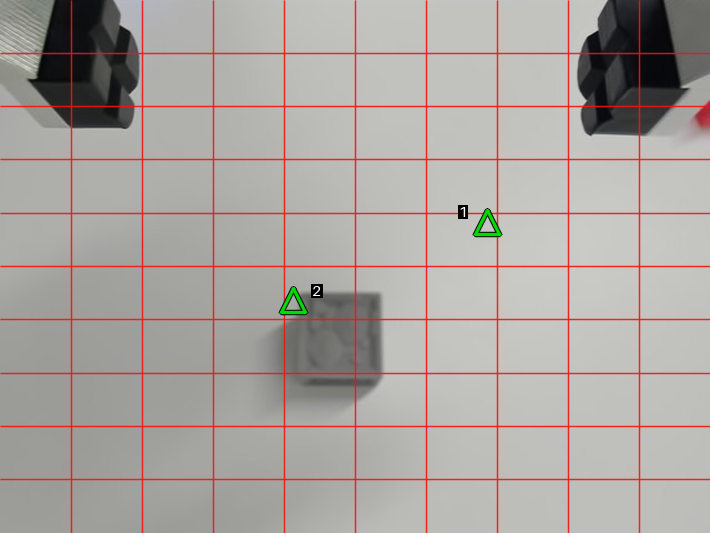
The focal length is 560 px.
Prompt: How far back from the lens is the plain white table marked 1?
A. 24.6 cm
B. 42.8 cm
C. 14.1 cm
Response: B

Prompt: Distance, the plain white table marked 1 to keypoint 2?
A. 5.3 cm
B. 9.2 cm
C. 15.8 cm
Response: C

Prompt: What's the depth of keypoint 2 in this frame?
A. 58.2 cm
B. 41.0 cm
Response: B

